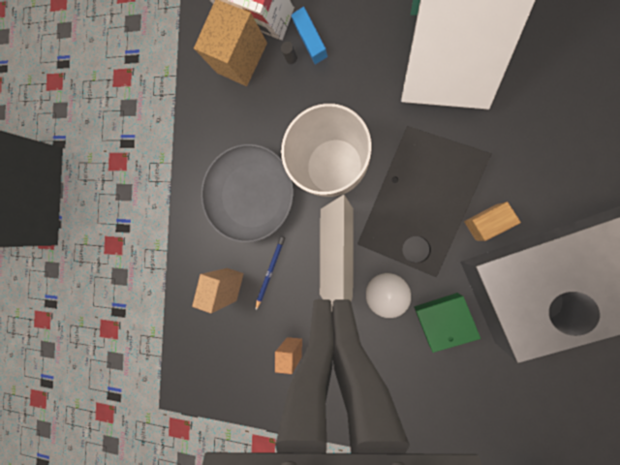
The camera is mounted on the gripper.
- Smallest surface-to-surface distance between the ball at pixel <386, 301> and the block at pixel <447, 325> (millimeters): 12
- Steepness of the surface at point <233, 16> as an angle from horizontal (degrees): 0
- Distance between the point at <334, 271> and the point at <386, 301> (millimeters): 88
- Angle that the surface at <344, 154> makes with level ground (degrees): 0
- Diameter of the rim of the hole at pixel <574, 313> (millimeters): 47
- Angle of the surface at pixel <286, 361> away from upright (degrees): 89
